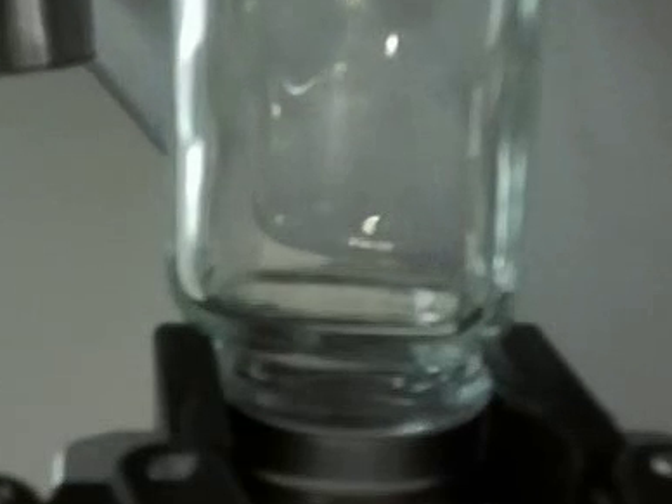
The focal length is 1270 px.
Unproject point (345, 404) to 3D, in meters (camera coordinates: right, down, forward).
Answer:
(0.001, 0.018, 0.151)

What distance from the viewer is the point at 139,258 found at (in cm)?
62.2

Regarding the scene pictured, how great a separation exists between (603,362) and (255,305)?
0.144 m

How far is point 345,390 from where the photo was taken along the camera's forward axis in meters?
0.152

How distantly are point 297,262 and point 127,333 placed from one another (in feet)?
1.564

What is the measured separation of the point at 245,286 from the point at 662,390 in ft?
0.491

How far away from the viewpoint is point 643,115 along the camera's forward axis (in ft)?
0.800

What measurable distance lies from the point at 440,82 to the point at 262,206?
0.082 feet

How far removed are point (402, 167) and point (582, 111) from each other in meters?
0.106

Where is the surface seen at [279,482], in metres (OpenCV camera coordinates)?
(-0.007, 0.027, 0.150)

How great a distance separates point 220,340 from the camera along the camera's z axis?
15.6 centimetres

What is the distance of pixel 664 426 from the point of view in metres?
0.286

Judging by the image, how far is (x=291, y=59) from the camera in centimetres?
14.8

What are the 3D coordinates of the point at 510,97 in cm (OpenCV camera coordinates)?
(1.9, -1.8, 15.1)

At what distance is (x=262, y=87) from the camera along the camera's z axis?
0.489ft

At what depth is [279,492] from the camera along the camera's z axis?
151 millimetres

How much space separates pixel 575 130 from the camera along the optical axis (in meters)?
0.251
